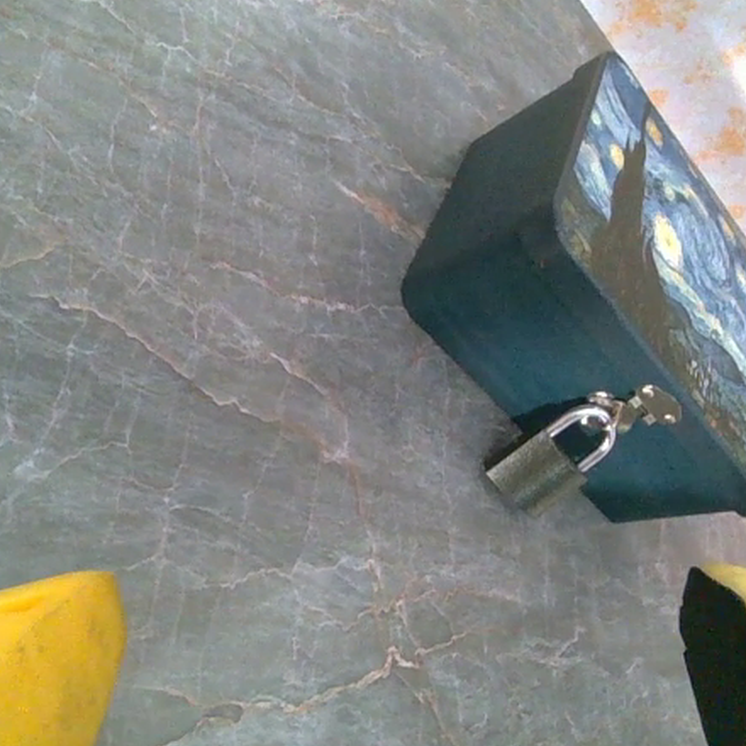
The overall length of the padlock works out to 5 centimetres.
